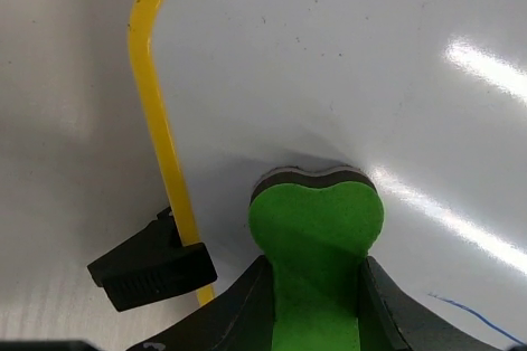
### To push the black clip off the farther of the photo's left and right edges, which side of it do I poke, left or right?
Left.

### Which piece, right or left, would the green eraser land in if the picture were sliced top to bottom at a point between the black clip and the green eraser?
Right.

### Suppose the lens faces south horizontally: is the board seen at (463, 83) more to the east or west of the image centre?
West.

### If this photo were rotated a quarter turn anticlockwise, which part would the board seen at (463, 83) end up in, top or bottom?
Top.

